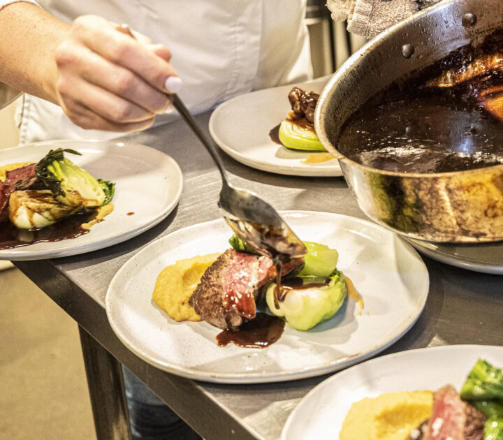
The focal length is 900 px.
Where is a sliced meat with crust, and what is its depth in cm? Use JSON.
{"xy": [233, 287], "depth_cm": 70.5}
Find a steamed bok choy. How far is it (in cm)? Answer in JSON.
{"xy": [58, 193], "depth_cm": 91.4}
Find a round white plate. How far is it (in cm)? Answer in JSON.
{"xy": [293, 350], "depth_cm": 67.2}
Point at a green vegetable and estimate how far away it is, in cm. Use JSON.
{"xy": [309, 302], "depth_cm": 68.1}
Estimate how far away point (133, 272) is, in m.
0.78
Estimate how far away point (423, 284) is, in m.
0.71
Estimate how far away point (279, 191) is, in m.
0.93
